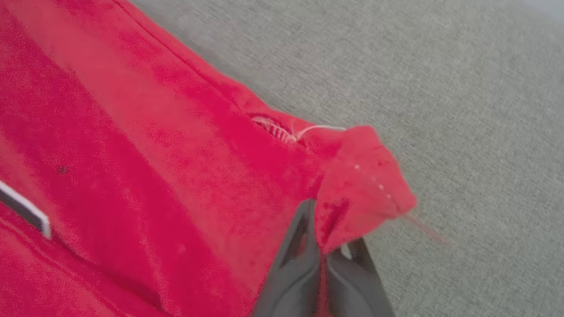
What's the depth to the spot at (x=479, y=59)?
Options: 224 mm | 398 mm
224 mm
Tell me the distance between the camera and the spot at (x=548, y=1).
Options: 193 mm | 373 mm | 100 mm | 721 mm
373 mm
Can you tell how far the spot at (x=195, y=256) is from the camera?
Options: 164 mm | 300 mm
164 mm
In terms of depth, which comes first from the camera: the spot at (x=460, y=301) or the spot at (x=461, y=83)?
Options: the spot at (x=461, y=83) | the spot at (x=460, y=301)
the spot at (x=460, y=301)
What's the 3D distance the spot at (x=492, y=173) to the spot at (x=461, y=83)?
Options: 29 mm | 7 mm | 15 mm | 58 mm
58 mm
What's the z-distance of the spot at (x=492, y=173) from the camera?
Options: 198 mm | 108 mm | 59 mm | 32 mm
198 mm
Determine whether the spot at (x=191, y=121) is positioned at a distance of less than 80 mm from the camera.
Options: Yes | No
No
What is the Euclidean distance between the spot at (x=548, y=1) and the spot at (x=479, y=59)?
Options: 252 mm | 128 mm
252 mm
